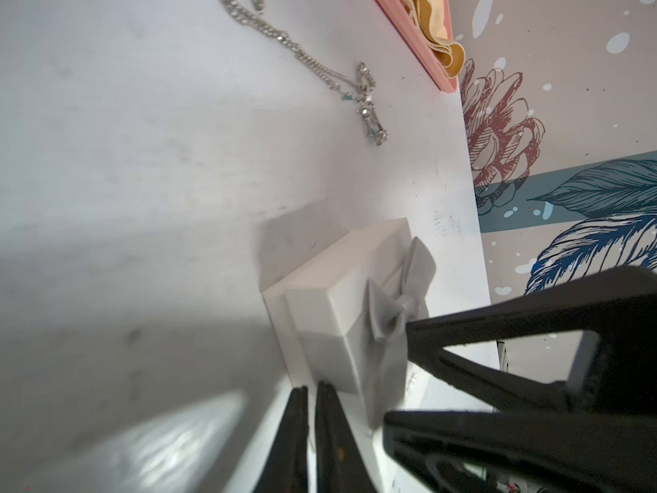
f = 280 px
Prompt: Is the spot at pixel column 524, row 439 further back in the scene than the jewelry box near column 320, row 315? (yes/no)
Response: No

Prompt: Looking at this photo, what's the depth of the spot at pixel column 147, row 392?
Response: 6.9 cm

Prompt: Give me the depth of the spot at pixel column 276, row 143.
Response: 11.4 cm

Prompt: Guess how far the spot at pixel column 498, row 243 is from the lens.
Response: 56.1 cm

